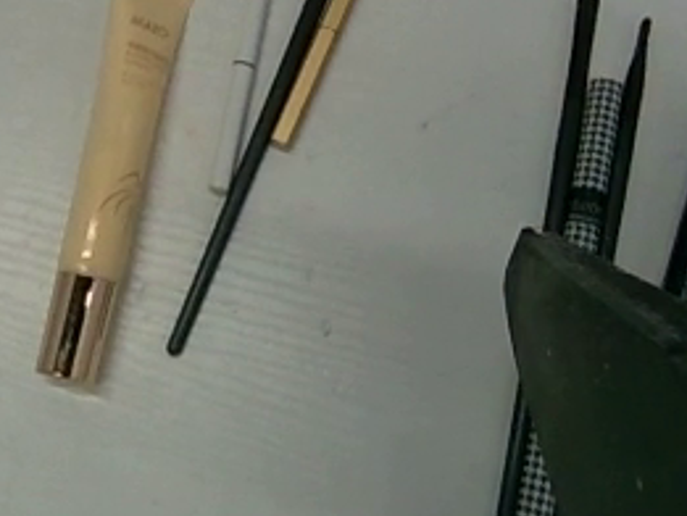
(1) Give an estimate of the distance between the tan tube at x=114, y=154 and point x=517, y=77.
Solution: approx. 12.3 cm
(2) I want to know how far point x=296, y=288 is from point x=475, y=246.
Solution: approx. 5.3 cm
(3) i need the depth for point x=435, y=285
Solution: approx. 30.6 cm
(4) Distance of the tan tube at x=114, y=154 from camera < 51 cm? Write 1 for yes and 0 for no.
Solution: 1
(5) If I'm looking through this camera, how far away is point x=198, y=248?
Solution: approx. 30.3 cm
(6) Estimate depth: point x=106, y=396.
Solution: approx. 29.4 cm
(7) What distance is point x=288, y=330 from the camera at?
Solution: approx. 30.1 cm
